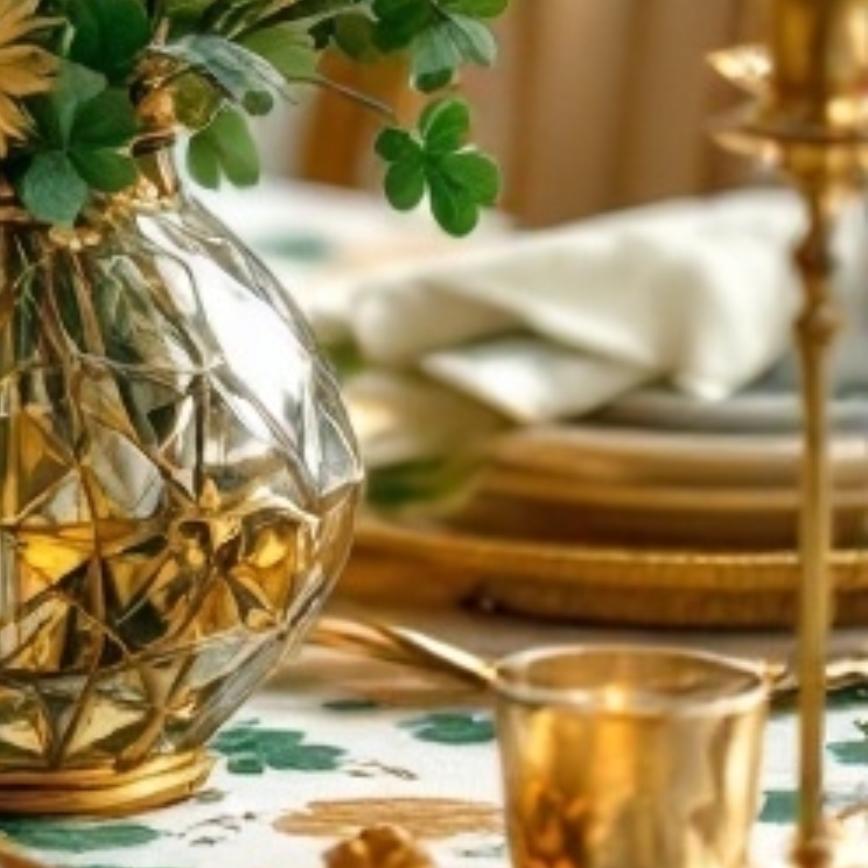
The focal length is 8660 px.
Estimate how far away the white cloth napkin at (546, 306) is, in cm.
223.9
